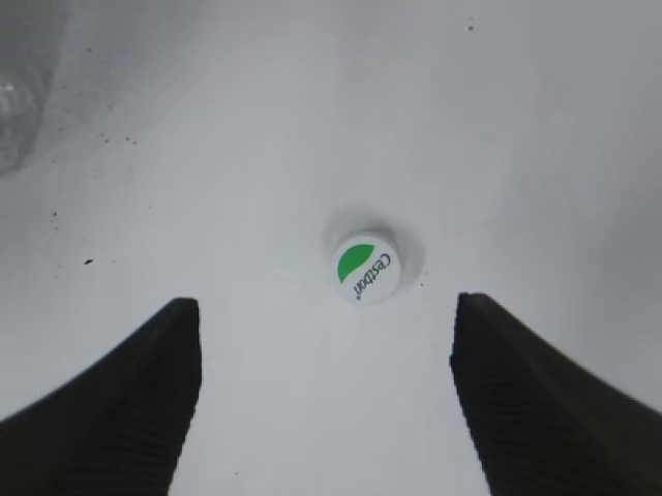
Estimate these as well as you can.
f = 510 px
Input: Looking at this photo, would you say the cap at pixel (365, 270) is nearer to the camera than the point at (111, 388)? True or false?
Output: false
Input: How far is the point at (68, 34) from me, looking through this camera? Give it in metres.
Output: I'd estimate 0.217 m.
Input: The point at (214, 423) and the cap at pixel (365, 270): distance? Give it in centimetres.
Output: Roughly 10.8 cm in a straight line.
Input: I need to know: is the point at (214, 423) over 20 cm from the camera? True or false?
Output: true
